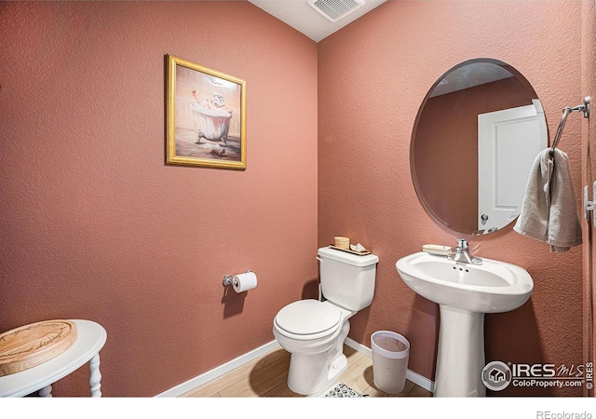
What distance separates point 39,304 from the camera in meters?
1.12

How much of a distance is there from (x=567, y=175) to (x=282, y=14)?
189cm

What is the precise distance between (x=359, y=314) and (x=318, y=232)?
2.33 feet

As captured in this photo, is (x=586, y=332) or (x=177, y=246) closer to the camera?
(x=586, y=332)

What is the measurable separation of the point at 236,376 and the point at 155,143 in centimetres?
151

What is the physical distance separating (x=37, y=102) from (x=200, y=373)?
1.63 metres

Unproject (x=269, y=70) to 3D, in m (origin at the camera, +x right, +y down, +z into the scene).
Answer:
(-0.20, -1.00, 1.85)

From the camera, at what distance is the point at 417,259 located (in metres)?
1.44

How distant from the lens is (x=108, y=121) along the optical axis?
125 cm

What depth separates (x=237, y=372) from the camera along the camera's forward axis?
1696mm

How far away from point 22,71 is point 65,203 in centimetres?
56

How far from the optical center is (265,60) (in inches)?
72.0

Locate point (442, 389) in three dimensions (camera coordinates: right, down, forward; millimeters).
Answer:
(736, 915, 1309)

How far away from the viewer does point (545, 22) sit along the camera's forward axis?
117 centimetres

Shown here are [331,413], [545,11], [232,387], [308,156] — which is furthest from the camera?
[308,156]

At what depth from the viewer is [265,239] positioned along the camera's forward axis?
1.87m

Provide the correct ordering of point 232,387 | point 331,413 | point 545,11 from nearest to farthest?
point 331,413, point 545,11, point 232,387

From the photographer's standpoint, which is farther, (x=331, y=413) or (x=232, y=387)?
(x=232, y=387)

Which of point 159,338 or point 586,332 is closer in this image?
point 586,332

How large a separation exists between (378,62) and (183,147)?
4.55ft

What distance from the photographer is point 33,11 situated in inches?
42.6

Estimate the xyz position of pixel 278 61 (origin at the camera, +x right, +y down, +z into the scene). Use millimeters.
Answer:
(-141, -1087, 1896)

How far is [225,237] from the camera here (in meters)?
1.68
